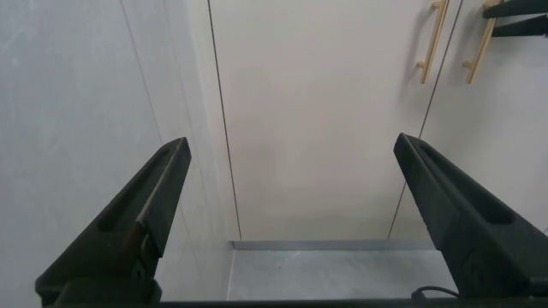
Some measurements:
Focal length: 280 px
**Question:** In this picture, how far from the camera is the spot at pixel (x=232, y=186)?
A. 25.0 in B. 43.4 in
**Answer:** A. 25.0 in

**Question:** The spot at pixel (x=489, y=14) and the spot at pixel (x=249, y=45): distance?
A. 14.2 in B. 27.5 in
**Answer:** A. 14.2 in

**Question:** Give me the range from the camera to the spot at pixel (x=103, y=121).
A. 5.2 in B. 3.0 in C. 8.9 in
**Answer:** C. 8.9 in

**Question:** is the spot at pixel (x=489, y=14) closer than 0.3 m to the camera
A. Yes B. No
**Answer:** B. No

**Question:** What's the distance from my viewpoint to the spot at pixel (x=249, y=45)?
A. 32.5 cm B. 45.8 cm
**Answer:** B. 45.8 cm

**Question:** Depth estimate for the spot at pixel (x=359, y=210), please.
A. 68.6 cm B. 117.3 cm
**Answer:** A. 68.6 cm

